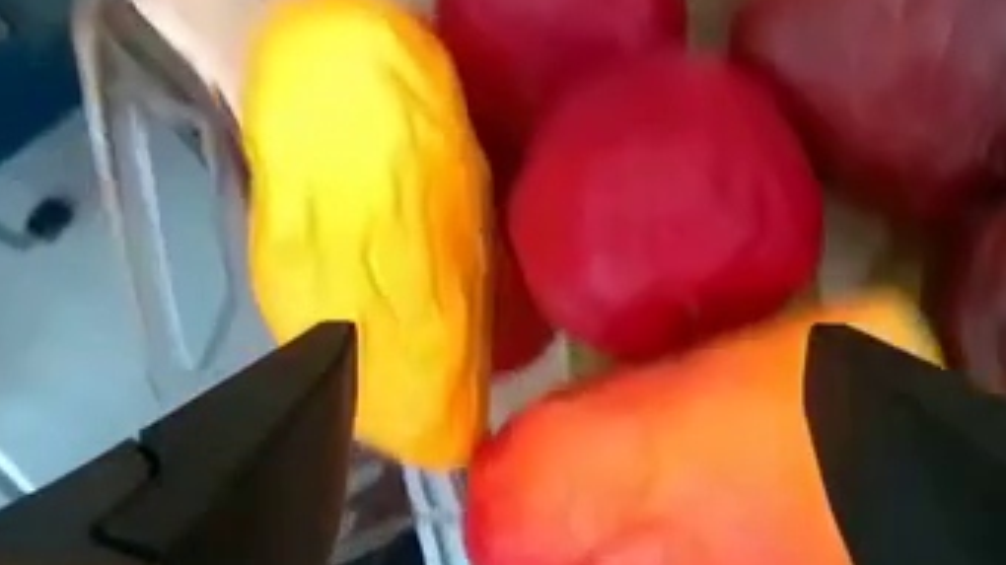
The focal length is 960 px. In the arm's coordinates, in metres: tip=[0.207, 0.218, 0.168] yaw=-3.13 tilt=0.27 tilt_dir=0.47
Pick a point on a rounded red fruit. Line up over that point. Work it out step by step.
Rounded red fruit: at (664, 205)
Where the gripper would land: (667, 60)
Gap right in the image ≈ 0.004 m
Gap up in the image ≈ -0.020 m
Image right, in the arm's axes = (cos(yaw), sin(yaw)) = (cos(-3.13), sin(-3.13)) = (-1.000, -0.012)
Image up, in the arm's axes = (-sin(yaw), cos(yaw)) = (0.012, -1.000)
Move = gap right × image right + gap up × image up = 0.004 × (-1.000, -0.012) + (-0.020) × (0.012, -1.000) = (-0.004, 0.020) m
New position = tip + move = (0.207, 0.218) + (-0.004, 0.020) = (0.203, 0.238) m
Distance to move = √((-0.004)² + 0.020²) = 0.02040 m
Lined up before moving (within 0.02 m)? 0.02040 ≥ 0.02, so no
